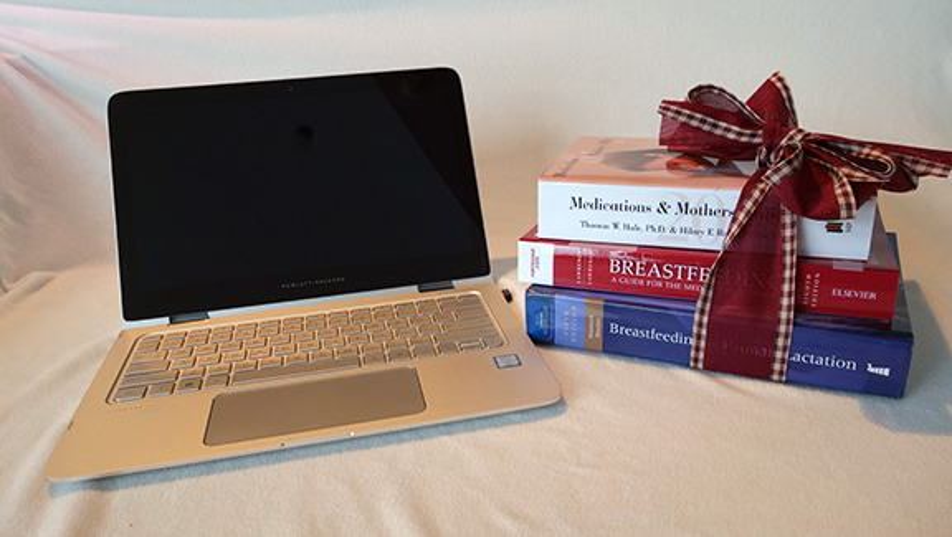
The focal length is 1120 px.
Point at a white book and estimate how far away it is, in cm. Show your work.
Position in the image: (665, 200)
Edges: (539, 180), (870, 233)
Size in pixels = √((870 − 539)² + (233 − 180)²) = 335 px
Actual size ≈ 23.2 cm
Depth = focal length × actual size ÷ size in pixels = 1120 × 23.2 ÷ 335 = 77.6 cm
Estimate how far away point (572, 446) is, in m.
0.72
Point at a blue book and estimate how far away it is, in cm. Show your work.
Position in the image: (671, 337)
Edges: (526, 311), (909, 357)
Size in pixels = √((909 − 526)² + (357 − 311)²) = 386 px
Actual size ≈ 26.8 cm
Depth = focal length × actual size ÷ size in pixels = 1120 × 26.8 ÷ 386 = 77.8 cm
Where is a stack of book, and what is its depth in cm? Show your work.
Position in the image: (668, 250)
Edges: (539, 223), (909, 323)
Size in pixels = √((909 − 539)² + (323 − 223)²) = 383 px
Actual size ≈ 26.6 cm
Depth = focal length × actual size ÷ size in pixels = 1120 × 26.6 ÷ 383 = 77.8 cm
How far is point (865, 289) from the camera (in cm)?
73.3
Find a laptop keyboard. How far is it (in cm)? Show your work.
Position in the image: (304, 347)
Edges: (119, 377), (490, 318)
Size in pixels = √((490 − 119)² + (377 − 318)²) = 376 px
Actual size ≈ 27.0 cm
Depth = focal length × actual size ÷ size in pixels = 1120 × 27.0 ÷ 376 = 80.4 cm
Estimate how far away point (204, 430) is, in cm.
72.1
